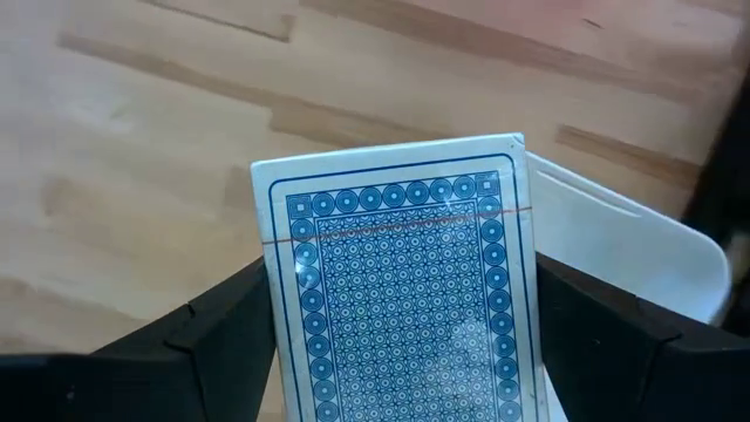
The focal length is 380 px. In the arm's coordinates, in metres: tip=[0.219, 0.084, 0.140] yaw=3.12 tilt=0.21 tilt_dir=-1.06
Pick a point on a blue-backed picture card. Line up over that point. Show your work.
Blue-backed picture card: at (394, 223)
Where the gripper would land: (410, 272)
Offset right in the picture ≈ -0.003 m
Offset up in the picture ≈ 0.019 m
Picture right, in the arm's axes = (cos(yaw), sin(yaw)) = (cos(3.12), sin(3.12)) = (-1.000, 0.022)
Picture up, in the arm's axes = (-sin(yaw), cos(yaw)) = (-0.022, -1.000)
Move = offset right * picture right + offset up * picture up = -0.003 * (-1.000, 0.022) + 0.019 * (-0.022, -1.000) = (0.003, -0.019) m
Goal = tip + move = (0.219, 0.084) + (0.003, -0.019) = (0.222, 0.065) m
Distance to move = sqrt(0.003^2 + (-0.019)^2) = 0.019 m
Lined up to begin with (within 0.02 m)? 0.019 < 0.02, so yes
